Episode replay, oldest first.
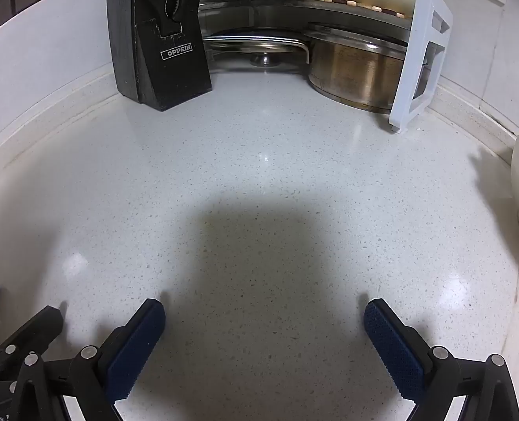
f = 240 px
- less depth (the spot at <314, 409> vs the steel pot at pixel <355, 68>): The spot at <314, 409>
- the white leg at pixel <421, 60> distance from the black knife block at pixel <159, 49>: 270 millimeters
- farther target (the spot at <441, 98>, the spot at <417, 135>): The spot at <441, 98>
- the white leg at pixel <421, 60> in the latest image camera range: 155 millimeters
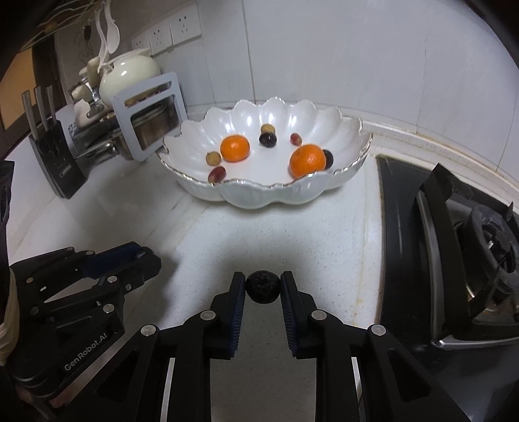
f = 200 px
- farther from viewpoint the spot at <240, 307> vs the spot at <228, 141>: The spot at <228, 141>
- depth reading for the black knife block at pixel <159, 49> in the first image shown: 210 millimeters
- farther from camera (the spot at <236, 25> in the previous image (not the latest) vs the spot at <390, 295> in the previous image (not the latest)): The spot at <236, 25> in the previous image (not the latest)
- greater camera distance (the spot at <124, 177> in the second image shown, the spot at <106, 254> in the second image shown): The spot at <124, 177> in the second image shown
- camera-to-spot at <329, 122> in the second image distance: 295 millimeters
